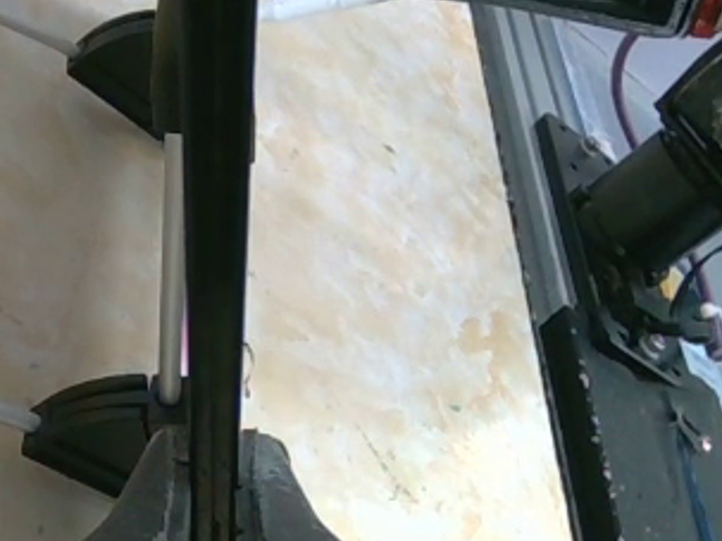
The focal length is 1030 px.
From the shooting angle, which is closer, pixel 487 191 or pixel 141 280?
pixel 141 280

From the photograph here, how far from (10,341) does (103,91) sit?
0.118m

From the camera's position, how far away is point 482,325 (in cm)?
45.5

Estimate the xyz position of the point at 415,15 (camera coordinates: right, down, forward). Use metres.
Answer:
(0.030, -0.153, 0.641)

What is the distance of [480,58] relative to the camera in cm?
66.9

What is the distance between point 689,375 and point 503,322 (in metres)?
0.139

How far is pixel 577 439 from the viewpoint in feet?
1.496

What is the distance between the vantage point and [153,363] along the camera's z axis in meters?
0.299

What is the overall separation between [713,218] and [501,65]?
18.2 centimetres

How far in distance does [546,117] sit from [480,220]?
0.139 m

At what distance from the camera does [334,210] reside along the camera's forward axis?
0.428 m

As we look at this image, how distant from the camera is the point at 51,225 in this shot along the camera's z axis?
30.3 cm

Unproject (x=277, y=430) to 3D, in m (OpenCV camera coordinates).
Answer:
(-0.027, 0.050, 0.319)

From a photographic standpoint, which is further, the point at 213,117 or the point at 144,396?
the point at 144,396

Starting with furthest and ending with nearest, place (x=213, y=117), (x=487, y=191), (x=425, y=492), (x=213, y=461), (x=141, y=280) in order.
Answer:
(x=487, y=191)
(x=425, y=492)
(x=141, y=280)
(x=213, y=461)
(x=213, y=117)

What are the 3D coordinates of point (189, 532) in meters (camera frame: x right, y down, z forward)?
(-0.020, 0.030, 0.115)

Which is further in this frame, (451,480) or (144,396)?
(451,480)

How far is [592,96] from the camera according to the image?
2.490 feet

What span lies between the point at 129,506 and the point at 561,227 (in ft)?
1.546

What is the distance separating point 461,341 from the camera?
1.424ft

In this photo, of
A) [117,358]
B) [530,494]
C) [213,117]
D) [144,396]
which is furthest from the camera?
[530,494]

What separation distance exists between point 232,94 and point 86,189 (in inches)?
10.15

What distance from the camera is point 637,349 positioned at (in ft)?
1.716
